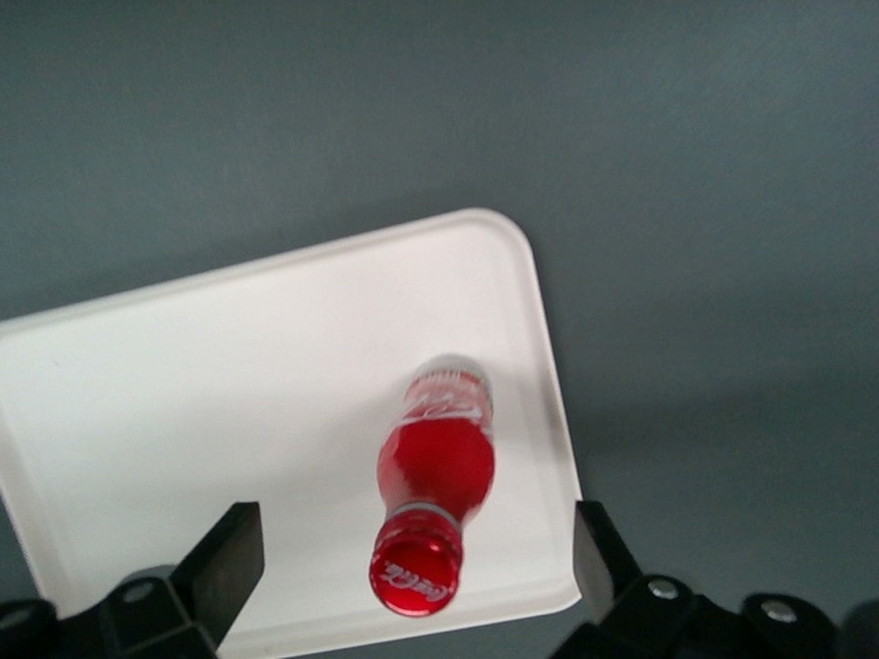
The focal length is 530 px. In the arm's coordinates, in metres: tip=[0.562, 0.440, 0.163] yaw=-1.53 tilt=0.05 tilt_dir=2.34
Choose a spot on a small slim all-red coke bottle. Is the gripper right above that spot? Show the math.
Small slim all-red coke bottle: at (429, 515)
Going straight down, the gripper lands at: (429, 428)
Gap right in the image ≈ 0.004 m
Gap up in the image ≈ -0.012 m
Image right, in the arm's axes = (cos(yaw), sin(yaw)) = (cos(-1.53), sin(-1.53)) = (0.041, -0.999)
Image up, in the arm's axes = (-sin(yaw), cos(yaw)) = (0.999, 0.041)
Move = gap right × image right + gap up × image up = 0.004 × (0.041, -0.999) + (-0.012) × (0.999, 0.041) = (-0.012, -0.004) m
Target = tip + move = (0.562, 0.440) + (-0.012, -0.004) = (0.550, 0.436) m
Length of the move = √((-0.012)² + (-0.004)²) = 0.013 m
Lined up (within 0.02 m)? 0.013 < 0.02, so yes
